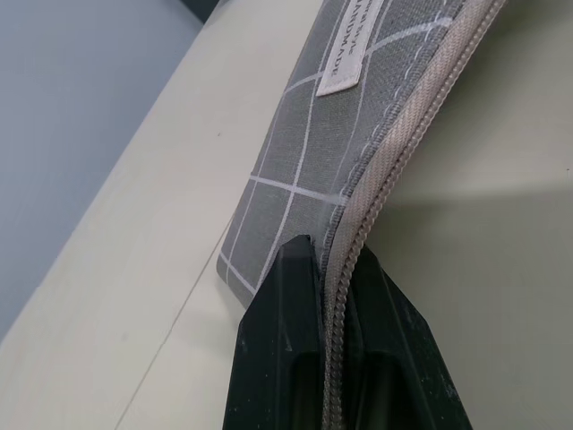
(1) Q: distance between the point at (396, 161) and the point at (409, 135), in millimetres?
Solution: approximately 6 mm
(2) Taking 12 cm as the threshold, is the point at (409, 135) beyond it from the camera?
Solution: no
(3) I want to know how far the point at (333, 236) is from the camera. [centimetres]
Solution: approximately 7.3 cm
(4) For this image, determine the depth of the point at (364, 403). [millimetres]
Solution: approximately 60 mm
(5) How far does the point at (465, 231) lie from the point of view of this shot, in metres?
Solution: approximately 0.102 m
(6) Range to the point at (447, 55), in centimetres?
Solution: approximately 7.2 cm
